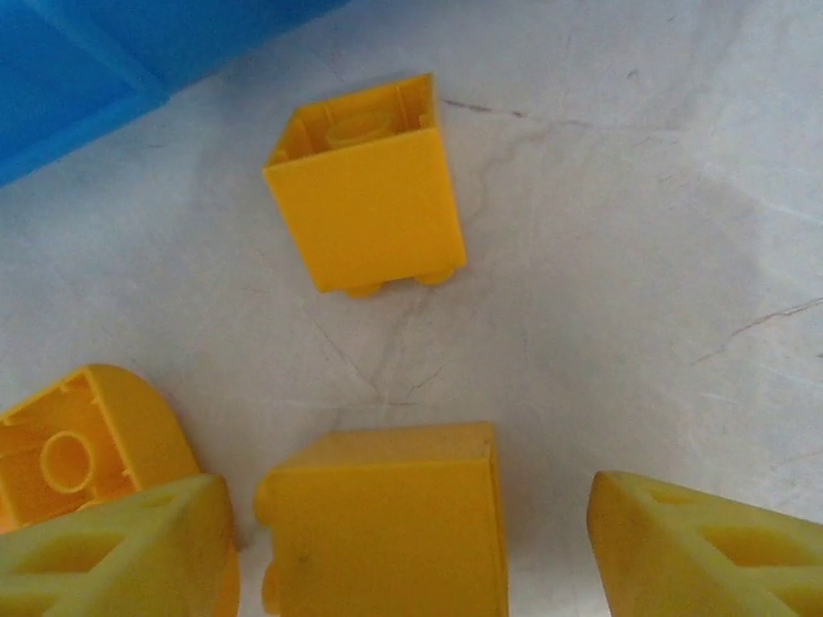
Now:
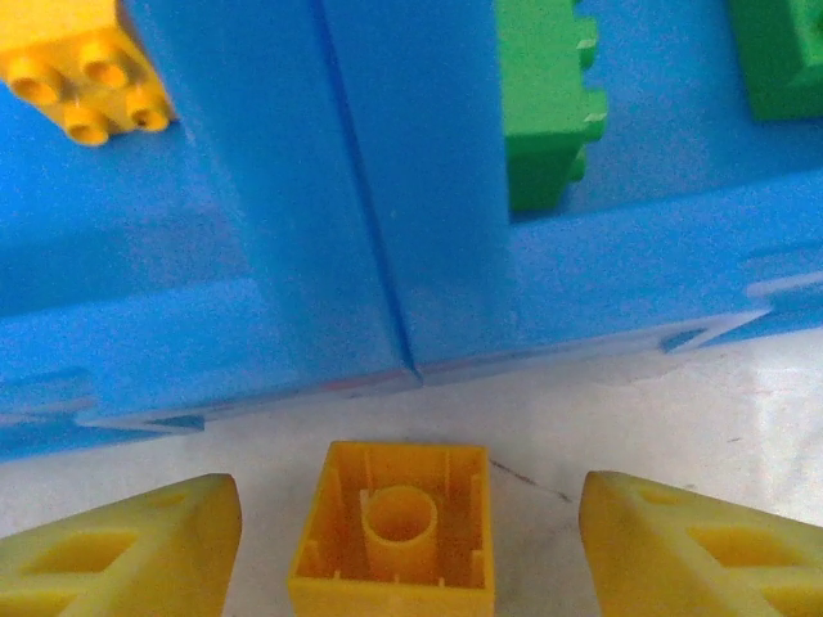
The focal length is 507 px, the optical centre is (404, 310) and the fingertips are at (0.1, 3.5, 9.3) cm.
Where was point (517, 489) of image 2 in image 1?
[471, 119]
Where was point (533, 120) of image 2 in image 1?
out of view
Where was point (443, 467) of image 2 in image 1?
[396, 98]
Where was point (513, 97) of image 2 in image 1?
out of view
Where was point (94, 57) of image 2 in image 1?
out of view
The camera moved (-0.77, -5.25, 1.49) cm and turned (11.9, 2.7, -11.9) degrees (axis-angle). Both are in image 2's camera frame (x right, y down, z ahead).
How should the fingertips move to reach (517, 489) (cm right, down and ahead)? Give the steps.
Match in image 1: (471, 119)
Lens distortion: small
Without the rotation = (471, 119) rotated by (-11.9, -2.7, 11.9) degrees = (469, 246)
Shift in y = 246 - 489 = -243 px
Pixels from centre = 246 - 310 = -64 px
Depth = (focal length × move down - pixels from centre × move ahead) / shift = (507 × (-5.25) - (-64) × 1.49) / (-243) = (-2661.75 - (-95.36)) / (-243) = -2566.39 / (-243) = 10.6 cm
Right of the camera = (x - centre x) × depth / focal length = (517 - 404) × 10.6 / 507 = 2.4 cm
Down from the camera = (y - centre y) × depth / focal length = (489 - 310) × 10.6 / 507 = 3.7 cm
From the fingertips = (right, down, depth) - fingertips = (2.4, 3.7, 10.6) - (0.1, 3.5, 9.3) = (2.3, 0.2, 1.3) cm
Between the fingers? maybe
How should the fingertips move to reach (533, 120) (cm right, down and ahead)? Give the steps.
Match in image 1: out of view, so can't triangulate
Depth by eye ≈ 8.7 cm
Right of the camera = (x - centre x) × depth / focal length = (533 - 404) × 8.7 / 507 = 2.2 cm
Down from the camera = (y - centre y) × depth / focal length = (120 - 310) × 8.7 / 507 = -3.3 cm
From the fingertips = (right, down, depth) - fingertips = (2.2, -3.3, 8.7) - (0.1, 3.5, 9.3) = (2.1, -6.8, -0.6) cm
Between the fingers? no
